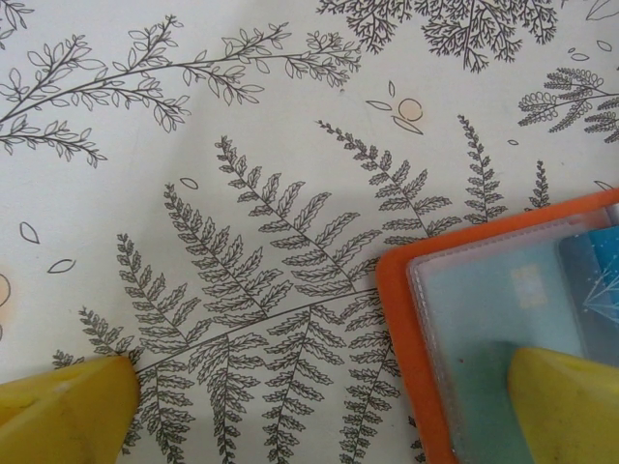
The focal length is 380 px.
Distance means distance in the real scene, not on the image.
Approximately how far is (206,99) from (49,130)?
4.3cm

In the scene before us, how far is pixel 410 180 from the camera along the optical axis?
11.0cm

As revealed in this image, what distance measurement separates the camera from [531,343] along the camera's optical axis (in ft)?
0.330

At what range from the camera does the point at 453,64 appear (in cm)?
11.7

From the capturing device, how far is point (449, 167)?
112mm

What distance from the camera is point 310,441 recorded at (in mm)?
98

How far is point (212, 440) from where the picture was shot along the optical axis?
0.095 meters

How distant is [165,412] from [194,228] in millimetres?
48

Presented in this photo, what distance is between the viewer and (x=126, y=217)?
0.330ft

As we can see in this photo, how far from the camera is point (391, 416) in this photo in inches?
3.96

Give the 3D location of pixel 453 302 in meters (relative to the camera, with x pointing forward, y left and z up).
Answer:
(0.101, -0.038, -0.019)

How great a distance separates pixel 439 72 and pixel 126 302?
0.370 ft

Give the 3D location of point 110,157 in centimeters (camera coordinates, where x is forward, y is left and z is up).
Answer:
(10.2, 5.5, 2.1)

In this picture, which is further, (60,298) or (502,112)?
(502,112)

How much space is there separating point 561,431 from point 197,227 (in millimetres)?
95

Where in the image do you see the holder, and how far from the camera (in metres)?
(401, 320), 0.100 metres
